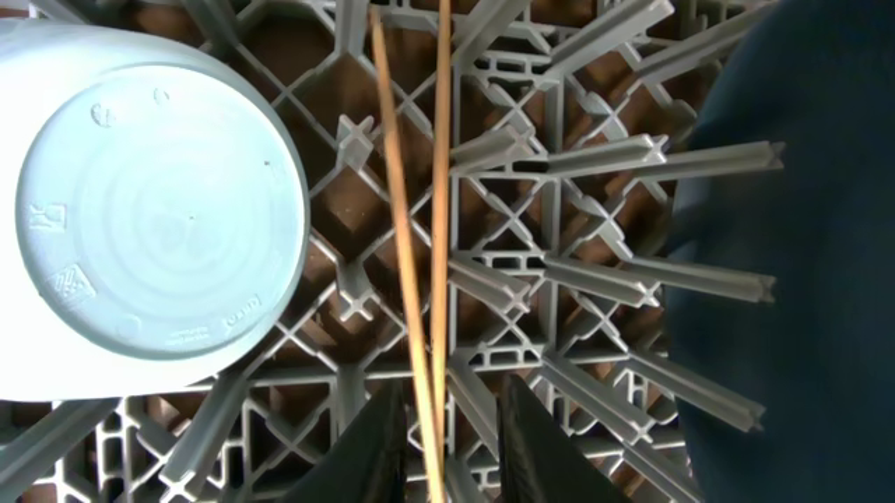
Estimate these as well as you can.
### Am I, at my fingertips, closer than 0.4 m to the large dark blue dish seen at 797,210? Answer yes or no.
yes

### How far are the gripper fingertips from the light blue bowl seen at 147,210, in metres? Just the number.
0.090

### What distance along the pointing axis separates the jaws from the dishwasher rack seen at 602,285, in metres? Just the number.
0.094

